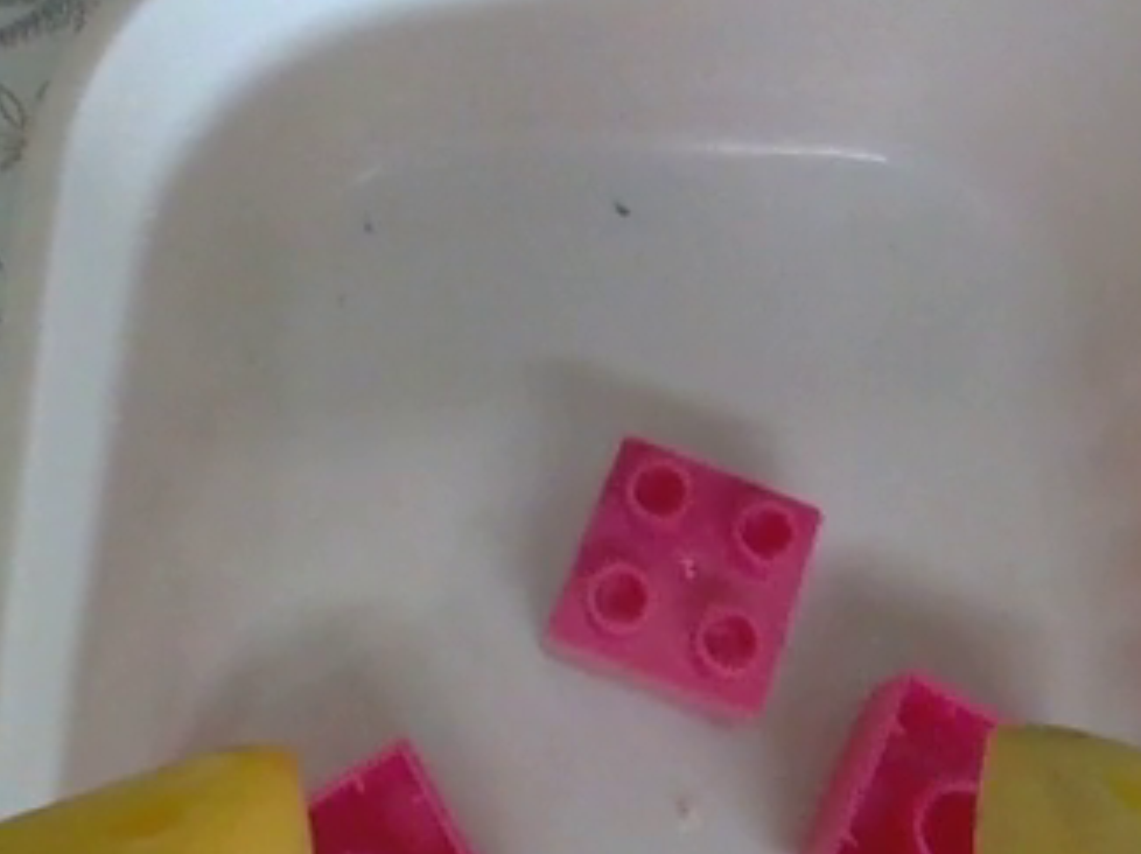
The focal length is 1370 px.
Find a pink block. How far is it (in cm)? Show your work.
Position in the image: (680, 600)
Edge pixels: (647, 686), (727, 473)
Apparent span = √((727 - 647)² + (686 - 473)²) = 228 px
Physical span ≈ 3.2 cm
Distance = focal length × physical span / apparent span = 1370 × 3.2 / 228 = 19.2 cm
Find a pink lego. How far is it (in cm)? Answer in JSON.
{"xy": [890, 848], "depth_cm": 17.9}
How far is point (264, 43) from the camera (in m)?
0.19
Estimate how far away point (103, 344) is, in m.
0.17
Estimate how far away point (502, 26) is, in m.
0.21
